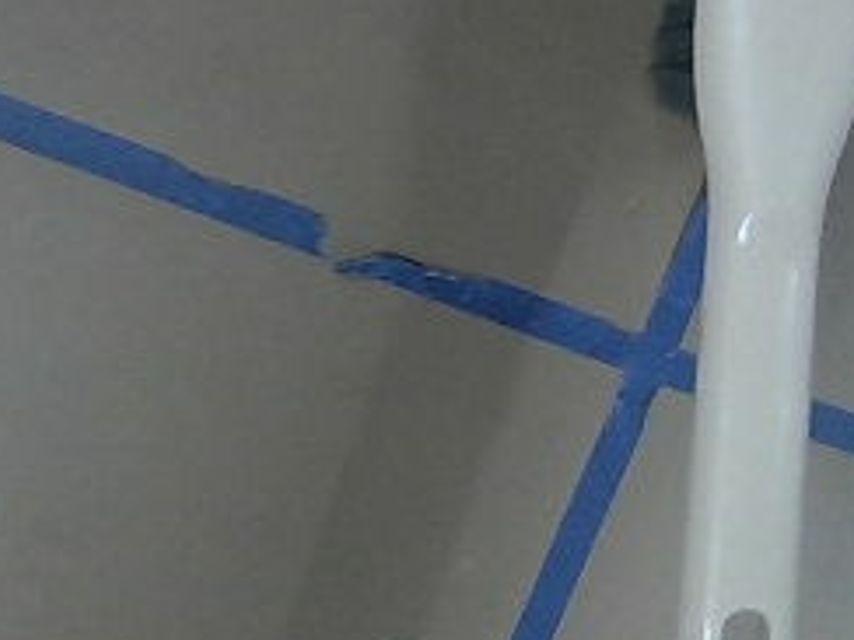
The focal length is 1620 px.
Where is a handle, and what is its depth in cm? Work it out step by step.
Pixel: (754, 372)
Endpoints: (690, 501), (798, 510)
Size in the image = √((798 - 690)² + (510 - 501)²) = 108 px
True size ≈ 2.2 cm
Depth = focal length · true size / size in the image = 1620 · 2.2 / 108 = 33.0 cm
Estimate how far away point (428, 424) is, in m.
0.390
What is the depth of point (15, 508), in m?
0.380
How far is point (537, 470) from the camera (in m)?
0.396
